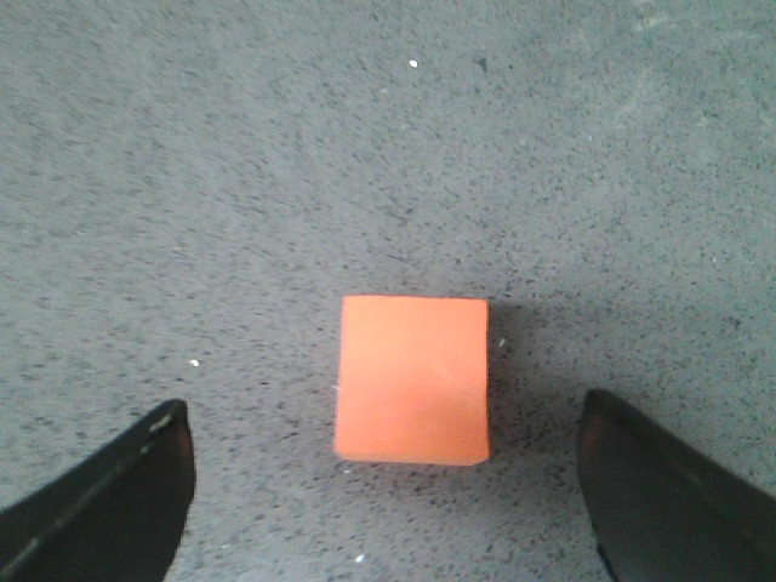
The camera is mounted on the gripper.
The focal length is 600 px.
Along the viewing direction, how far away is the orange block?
0.237 metres
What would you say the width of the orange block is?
0.057 metres
